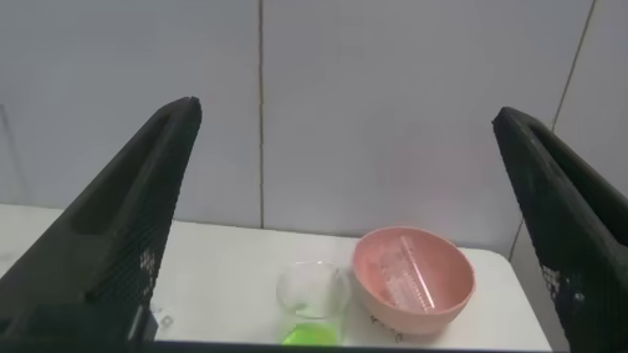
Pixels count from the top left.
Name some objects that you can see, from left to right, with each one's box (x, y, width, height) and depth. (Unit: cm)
- clear plastic cup: [276, 262, 75, 84]; 53.6 cm
- pink bowl: [352, 227, 123, 107]; 52.5 cm

